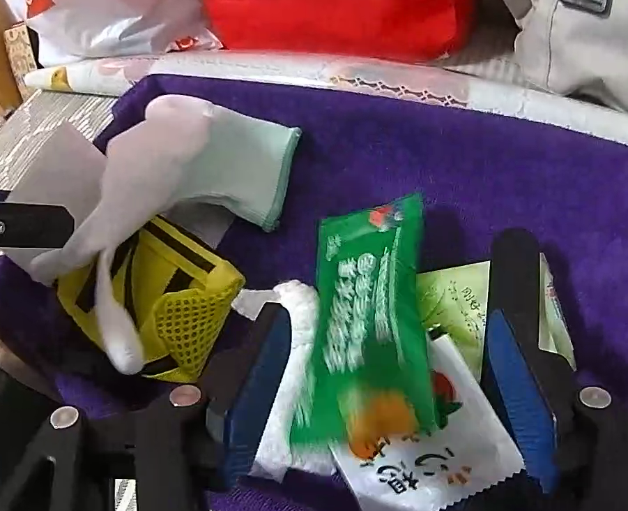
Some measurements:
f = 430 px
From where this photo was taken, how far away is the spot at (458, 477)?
The spot at (458, 477) sits 13.1 centimetres from the camera.
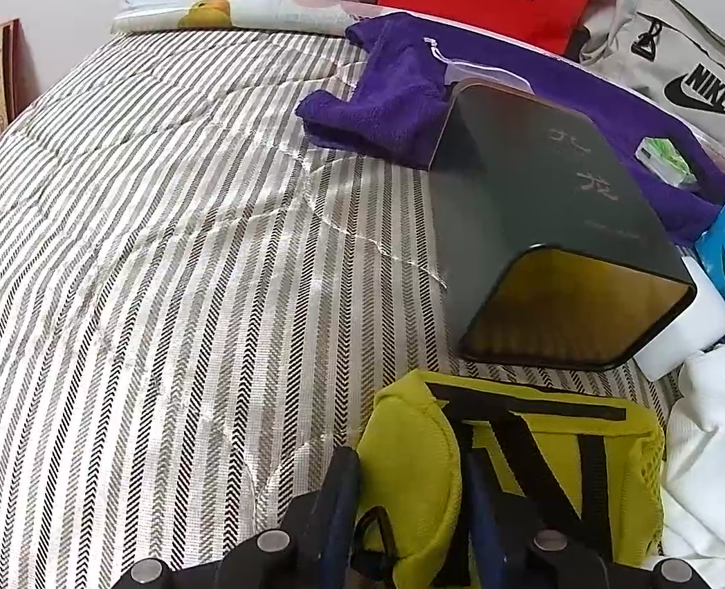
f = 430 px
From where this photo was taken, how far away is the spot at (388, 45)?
The spot at (388, 45) sits 25.7 centimetres from the camera.
